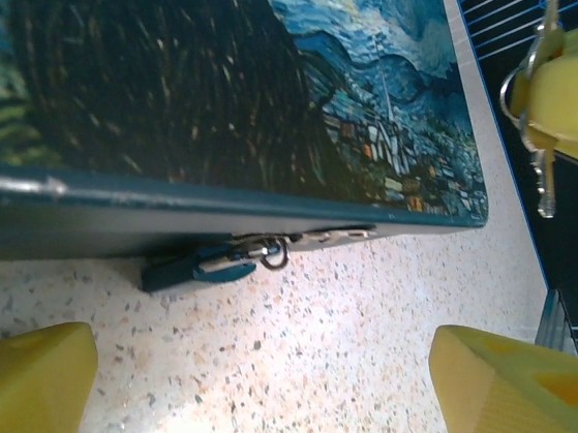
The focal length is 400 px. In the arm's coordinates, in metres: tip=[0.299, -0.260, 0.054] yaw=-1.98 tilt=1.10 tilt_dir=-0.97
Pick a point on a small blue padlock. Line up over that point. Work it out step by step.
Small blue padlock: pixel (196, 267)
Where the gripper would land: (157, 347)
Error right in the picture ≈ -0.008 m, ignoring height (the point only appears right of the landing spot because of the viewpoint)
Error up in the picture ≈ 0.019 m
Picture right, in the arm's axes = (cos(yaw), sin(yaw)) = (cos(-1.98), sin(-1.98)) = (-0.398, -0.917)
Picture up, in the arm's axes = (-sin(yaw), cos(yaw)) = (0.917, -0.398)
Move = error right × picture right + error up × picture up = -0.008 × (-0.398, -0.917) + 0.019 × (0.917, -0.398) = (0.021, 0.000) m
New position = tip + move = (0.299, -0.260) + (0.021, 0.000) = (0.320, -0.260) m
Length of the move = √(0.021² + 0.000²) = 0.021 m
Already lined up (within 0.02 m)? 0.021 ≥ 0.02, so no
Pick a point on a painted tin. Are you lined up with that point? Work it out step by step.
Painted tin: pixel (237, 75)
Where the gripper would land: (157, 347)
Error right in the picture ≈ -0.039 m, ignoring height (the point only appears right of the landing spot because of the viewpoint)
Error up in the picture ≈ 0.035 m
Picture right, in the arm's axes = (cos(yaw), sin(yaw)) = (cos(-1.98), sin(-1.98)) = (-0.398, -0.917)
Picture up, in the arm's axes = (-sin(yaw), cos(yaw)) = (0.917, -0.398)
Move = error right × picture right + error up × picture up = -0.039 × (-0.398, -0.917) + 0.035 × (0.917, -0.398) = (0.048, 0.022) m
New position = tip + move = (0.299, -0.260) + (0.048, 0.022) = (0.347, -0.238) m
Length of the move = √(0.048² + 0.022²) = 0.053 m
Lined up (within 0.02 m)? 0.053 ≥ 0.02, so no
